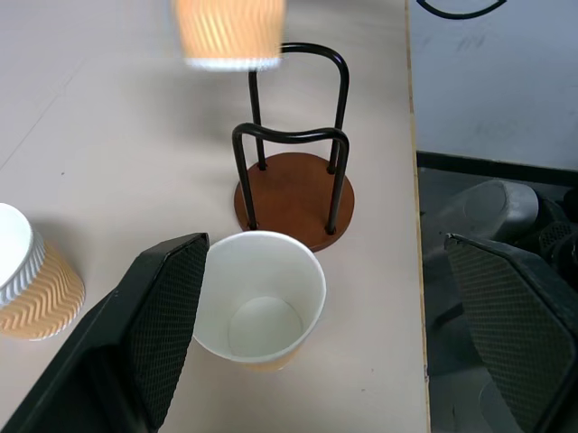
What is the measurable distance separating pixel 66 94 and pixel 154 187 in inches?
7.39

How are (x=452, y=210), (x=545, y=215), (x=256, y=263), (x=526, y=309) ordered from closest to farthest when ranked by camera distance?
(x=526, y=309) → (x=256, y=263) → (x=545, y=215) → (x=452, y=210)

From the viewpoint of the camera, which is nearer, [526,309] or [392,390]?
[526,309]

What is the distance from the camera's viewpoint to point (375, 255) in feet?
0.94

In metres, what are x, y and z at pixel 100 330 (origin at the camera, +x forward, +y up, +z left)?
(0.061, -0.019, 0.032)

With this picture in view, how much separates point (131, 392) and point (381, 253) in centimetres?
24.9

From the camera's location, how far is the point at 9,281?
19.2cm

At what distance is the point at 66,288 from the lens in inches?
9.45

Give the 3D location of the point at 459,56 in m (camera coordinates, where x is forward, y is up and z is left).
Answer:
(0.783, 0.360, -0.377)

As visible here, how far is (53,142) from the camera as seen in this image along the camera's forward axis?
36.0 centimetres

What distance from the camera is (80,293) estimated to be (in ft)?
0.86

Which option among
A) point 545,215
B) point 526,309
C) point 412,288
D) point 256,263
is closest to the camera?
point 526,309

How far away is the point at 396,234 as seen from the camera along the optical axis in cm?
29.7

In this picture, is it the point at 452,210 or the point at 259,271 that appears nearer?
the point at 259,271

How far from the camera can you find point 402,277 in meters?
0.28

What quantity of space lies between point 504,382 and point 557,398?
1.6 centimetres

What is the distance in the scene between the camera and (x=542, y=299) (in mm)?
66

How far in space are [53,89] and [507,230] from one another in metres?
0.53

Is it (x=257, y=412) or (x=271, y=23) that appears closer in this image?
(x=271, y=23)

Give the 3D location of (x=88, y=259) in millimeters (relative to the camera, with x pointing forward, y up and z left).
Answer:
(289, -34, 164)

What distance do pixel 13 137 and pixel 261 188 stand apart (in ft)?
0.89

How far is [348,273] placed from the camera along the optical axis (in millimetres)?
280
